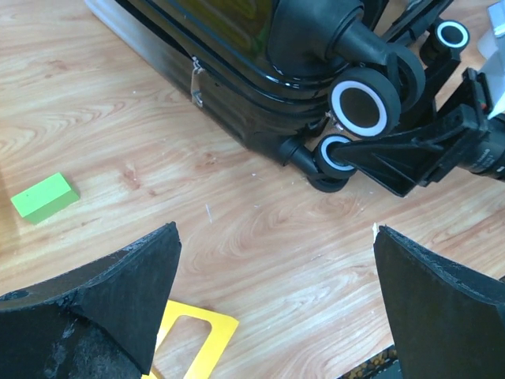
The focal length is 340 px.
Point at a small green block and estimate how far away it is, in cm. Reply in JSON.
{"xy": [43, 196], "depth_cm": 33.5}
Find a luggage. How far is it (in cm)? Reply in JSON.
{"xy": [254, 71], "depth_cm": 27.2}
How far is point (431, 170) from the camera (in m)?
0.290
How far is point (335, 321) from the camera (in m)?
0.361
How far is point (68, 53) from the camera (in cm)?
42.7
